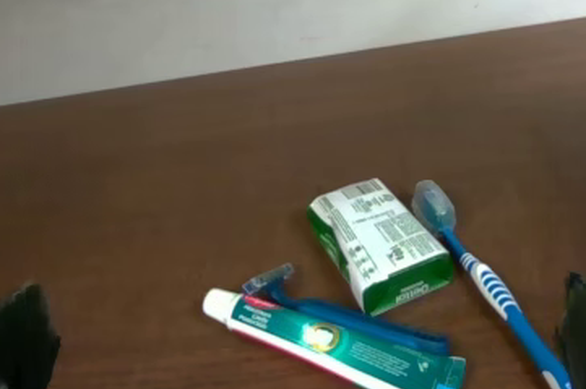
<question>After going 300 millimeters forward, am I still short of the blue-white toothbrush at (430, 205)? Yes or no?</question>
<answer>no</answer>
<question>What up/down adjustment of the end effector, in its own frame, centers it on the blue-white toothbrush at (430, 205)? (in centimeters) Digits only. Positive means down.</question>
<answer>+12.5</answer>
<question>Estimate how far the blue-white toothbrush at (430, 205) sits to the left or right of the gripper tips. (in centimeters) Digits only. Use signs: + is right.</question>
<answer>+7.7</answer>
